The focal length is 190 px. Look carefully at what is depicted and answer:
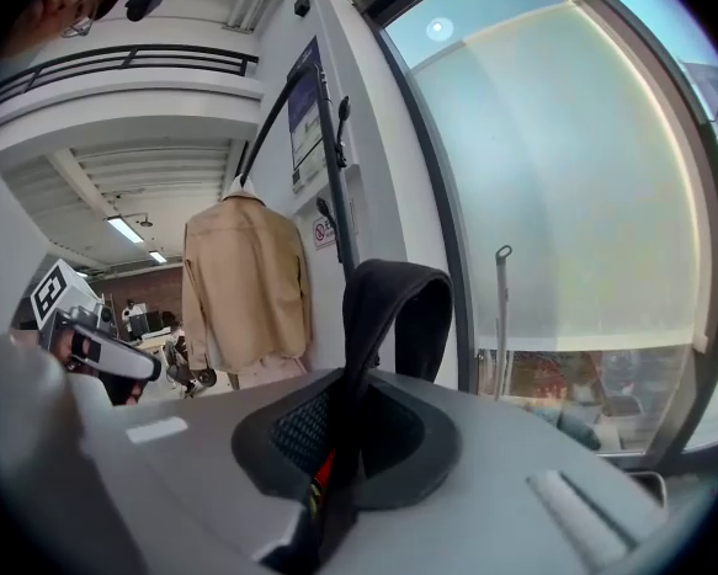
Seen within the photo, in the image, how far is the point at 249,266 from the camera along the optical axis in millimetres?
712

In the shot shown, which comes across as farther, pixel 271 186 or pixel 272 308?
pixel 271 186

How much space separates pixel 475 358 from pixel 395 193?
0.671 meters

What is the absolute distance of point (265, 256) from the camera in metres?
0.727

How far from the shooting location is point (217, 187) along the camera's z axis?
2.171m

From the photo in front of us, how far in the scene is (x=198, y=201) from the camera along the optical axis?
230.8 centimetres

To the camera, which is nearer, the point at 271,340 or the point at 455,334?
the point at 455,334

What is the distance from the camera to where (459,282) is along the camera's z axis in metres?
0.580

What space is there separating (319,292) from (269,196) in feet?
2.284

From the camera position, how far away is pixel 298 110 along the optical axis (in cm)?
61.3

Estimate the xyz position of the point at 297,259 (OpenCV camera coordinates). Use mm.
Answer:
(-276, -126, 802)

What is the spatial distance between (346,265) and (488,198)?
620 mm

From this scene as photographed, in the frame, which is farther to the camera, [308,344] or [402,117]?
[308,344]

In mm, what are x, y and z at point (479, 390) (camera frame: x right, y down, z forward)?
(546, 475, 705)

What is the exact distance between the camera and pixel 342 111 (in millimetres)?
216

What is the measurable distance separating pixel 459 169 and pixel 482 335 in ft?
2.110

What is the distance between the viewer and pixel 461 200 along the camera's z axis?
602mm

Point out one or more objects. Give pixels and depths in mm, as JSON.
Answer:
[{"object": "rack", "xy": [331, 174], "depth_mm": 246}, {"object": "tan jacket", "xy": [248, 287], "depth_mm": 704}]
